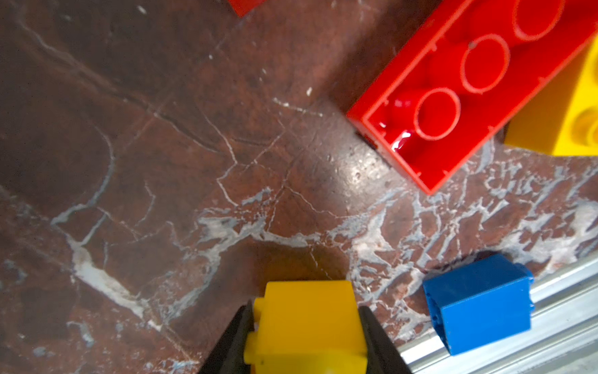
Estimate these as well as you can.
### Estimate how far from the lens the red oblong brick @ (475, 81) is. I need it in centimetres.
roughly 6 centimetres

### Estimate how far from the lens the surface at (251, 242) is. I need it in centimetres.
roughly 10 centimetres

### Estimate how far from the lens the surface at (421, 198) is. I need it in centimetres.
roughly 10 centimetres

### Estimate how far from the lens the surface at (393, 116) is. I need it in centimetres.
roughly 7 centimetres

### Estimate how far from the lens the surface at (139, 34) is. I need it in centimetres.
roughly 7 centimetres

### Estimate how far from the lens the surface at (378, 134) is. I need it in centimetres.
roughly 6 centimetres

